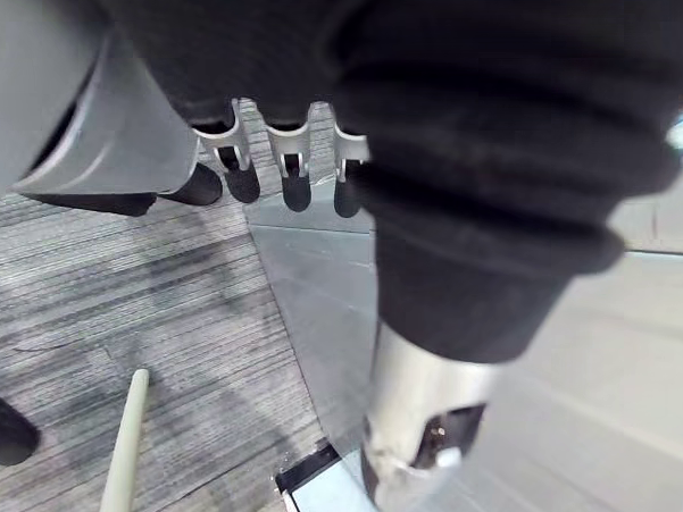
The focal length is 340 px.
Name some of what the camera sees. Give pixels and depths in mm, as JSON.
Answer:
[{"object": "pale rod", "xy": [123, 450], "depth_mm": 378}, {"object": "floor", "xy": [116, 292], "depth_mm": 517}]

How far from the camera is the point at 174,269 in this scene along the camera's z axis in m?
0.55

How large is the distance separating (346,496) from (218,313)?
1.287 ft

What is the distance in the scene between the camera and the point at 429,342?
67 mm

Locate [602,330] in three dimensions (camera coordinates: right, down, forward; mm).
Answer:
(81, 23, 105)

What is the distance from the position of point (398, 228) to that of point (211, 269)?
564mm

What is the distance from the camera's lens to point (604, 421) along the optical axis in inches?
4.50

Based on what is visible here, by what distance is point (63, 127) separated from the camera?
106mm

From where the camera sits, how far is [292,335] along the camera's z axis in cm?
59.9

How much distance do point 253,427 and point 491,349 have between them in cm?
66.4

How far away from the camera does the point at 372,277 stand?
0.26m

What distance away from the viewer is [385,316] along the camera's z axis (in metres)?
0.07

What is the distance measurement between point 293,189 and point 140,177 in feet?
0.23

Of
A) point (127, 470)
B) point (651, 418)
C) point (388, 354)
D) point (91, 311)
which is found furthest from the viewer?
point (91, 311)

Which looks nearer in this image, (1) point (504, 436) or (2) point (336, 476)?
(1) point (504, 436)

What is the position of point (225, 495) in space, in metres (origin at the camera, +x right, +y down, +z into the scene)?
(-0.213, 0.439, 0.609)

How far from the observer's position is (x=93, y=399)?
0.51 m

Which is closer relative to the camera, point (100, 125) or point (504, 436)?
point (100, 125)
